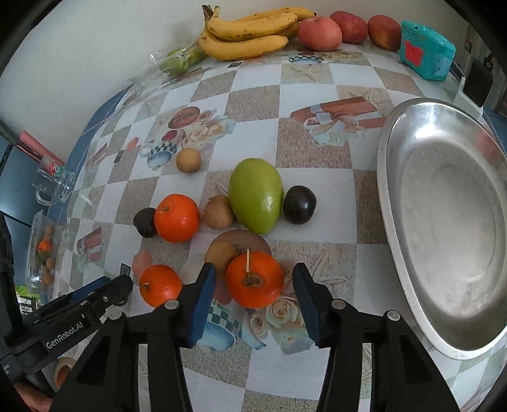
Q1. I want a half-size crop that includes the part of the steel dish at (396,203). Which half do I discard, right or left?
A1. Left.

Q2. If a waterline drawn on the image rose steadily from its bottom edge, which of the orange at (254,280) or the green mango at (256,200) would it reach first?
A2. The orange.

